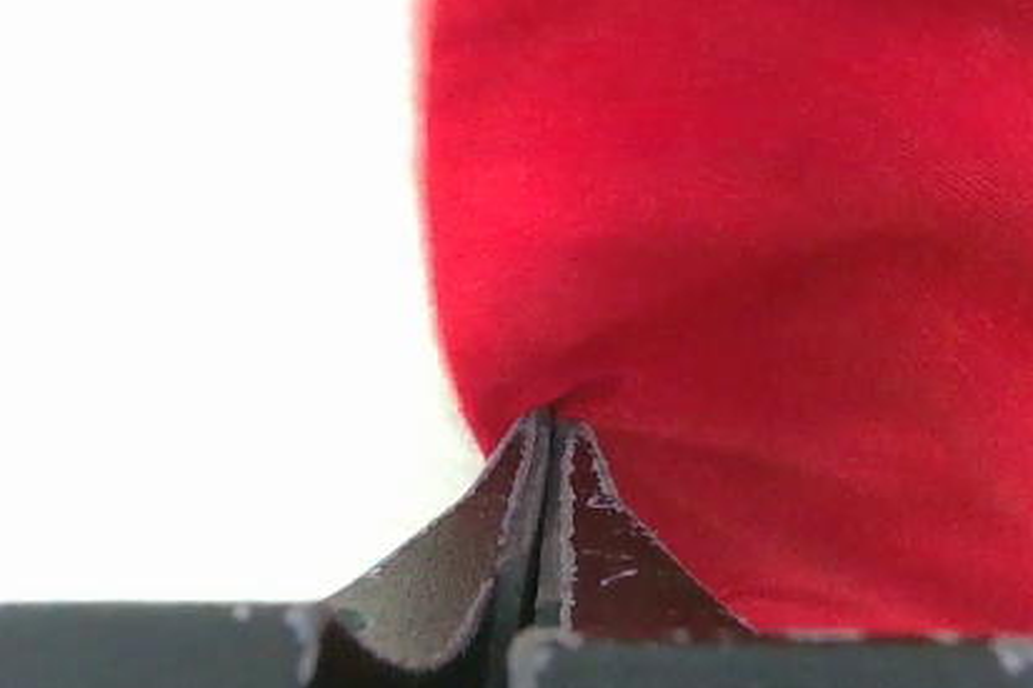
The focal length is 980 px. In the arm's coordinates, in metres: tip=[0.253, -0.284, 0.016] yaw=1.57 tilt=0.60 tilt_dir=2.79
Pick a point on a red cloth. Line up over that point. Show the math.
Red cloth: pixel (911, 86)
Spot straight below the gripper: (549, 428)
Error right in the picture ≈ 0.053 m
Error up in the picture ≈ 0.052 m
Picture right, in the arm's axes = (cos(yaw), sin(yaw)) = (cos(1.57), sin(1.57)) = (0.001, 1.000)
Picture up, in the arm's axes = (-sin(yaw), cos(yaw)) = (-1.000, 0.001)
Move = error right · picture right + error up · picture up = 0.053 · (0.001, 1.000) + 0.052 · (-1.000, 0.001) = (-0.052, 0.053) m
Goal = tip + move = (0.253, -0.284) + (-0.052, 0.053) = (0.201, -0.231) m
Distance to move = √((-0.052)² + 0.053²) = 0.074 m
Already lined up (within 0.02 m)? 0.074 ≥ 0.02, so no
